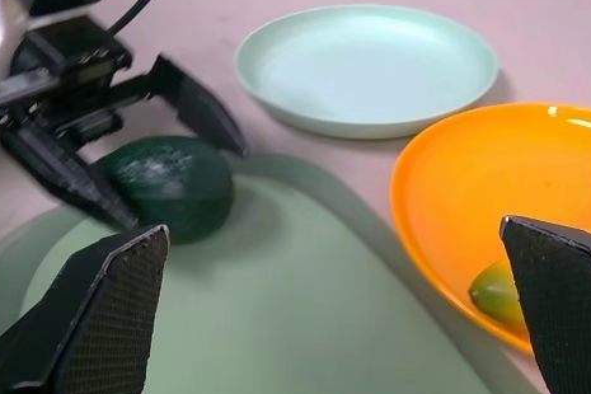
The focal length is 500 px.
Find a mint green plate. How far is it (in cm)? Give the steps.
Pixel: (351, 71)
Opposite edges: (237, 71), (497, 71)
Size in pixels = 497 - 237 = 260 px
True size ≈ 18.2 cm
Depth = focal length * true size / size in pixels = 500 * 18.2 / 260 = 35.0 cm
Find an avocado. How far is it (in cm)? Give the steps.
Pixel: (173, 179)
Opposite edges: (144, 138), (213, 233)
Size in pixels = sqrt((213 - 144)^2 + (233 - 138)^2) = 117 px
True size ≈ 5.5 cm
Depth = focal length * true size / size in pixels = 500 * 5.5 / 117 = 23.5 cm
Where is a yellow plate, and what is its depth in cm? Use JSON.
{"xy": [540, 160], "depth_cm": 28.2}
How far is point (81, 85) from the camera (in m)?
0.245
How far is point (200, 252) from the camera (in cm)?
24.6
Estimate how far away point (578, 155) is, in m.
0.282
